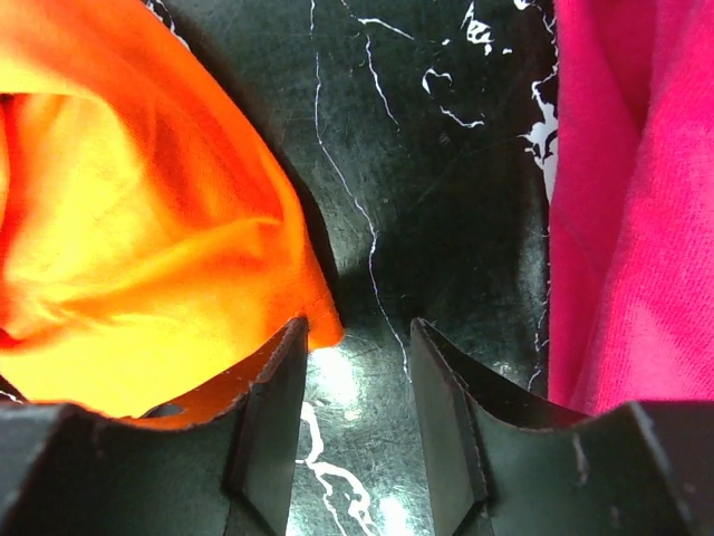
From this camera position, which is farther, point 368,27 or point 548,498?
point 368,27

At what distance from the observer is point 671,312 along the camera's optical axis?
8.1cm

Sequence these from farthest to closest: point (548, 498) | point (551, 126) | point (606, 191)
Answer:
point (551, 126) > point (606, 191) > point (548, 498)

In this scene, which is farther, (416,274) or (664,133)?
(416,274)

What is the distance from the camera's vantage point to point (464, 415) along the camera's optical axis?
0.260 ft

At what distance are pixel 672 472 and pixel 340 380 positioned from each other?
0.452ft

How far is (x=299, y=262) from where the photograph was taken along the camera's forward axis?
14.5cm

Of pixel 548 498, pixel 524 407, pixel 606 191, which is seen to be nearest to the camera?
pixel 548 498

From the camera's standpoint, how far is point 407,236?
5.67 inches

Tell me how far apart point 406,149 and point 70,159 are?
0.098 m

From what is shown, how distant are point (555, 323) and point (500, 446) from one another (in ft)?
0.294

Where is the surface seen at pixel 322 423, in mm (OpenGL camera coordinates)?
(-15, -59, -170)

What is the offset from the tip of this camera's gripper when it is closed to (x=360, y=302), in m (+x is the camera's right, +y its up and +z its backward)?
(0.002, 0.009, -0.004)

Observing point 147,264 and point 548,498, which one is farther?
point 147,264

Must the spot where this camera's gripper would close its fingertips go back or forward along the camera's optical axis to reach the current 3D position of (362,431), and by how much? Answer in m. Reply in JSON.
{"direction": "forward", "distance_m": 0.018}

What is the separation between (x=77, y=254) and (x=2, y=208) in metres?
0.024

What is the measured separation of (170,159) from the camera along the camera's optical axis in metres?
0.126

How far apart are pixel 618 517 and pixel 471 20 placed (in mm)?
127

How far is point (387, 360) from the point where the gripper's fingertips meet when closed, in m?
0.018

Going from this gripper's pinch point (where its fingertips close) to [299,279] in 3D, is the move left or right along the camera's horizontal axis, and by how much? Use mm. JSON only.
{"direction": "left", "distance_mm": 19}

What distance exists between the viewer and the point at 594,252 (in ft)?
0.381

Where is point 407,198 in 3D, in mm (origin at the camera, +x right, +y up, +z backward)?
(15, 24, -141)

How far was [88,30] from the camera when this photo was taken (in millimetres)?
118

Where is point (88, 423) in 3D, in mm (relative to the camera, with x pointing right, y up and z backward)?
(-25, -14, -39)

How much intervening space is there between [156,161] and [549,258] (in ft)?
0.400

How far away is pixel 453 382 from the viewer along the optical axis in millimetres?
91

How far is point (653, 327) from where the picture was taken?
0.084 meters
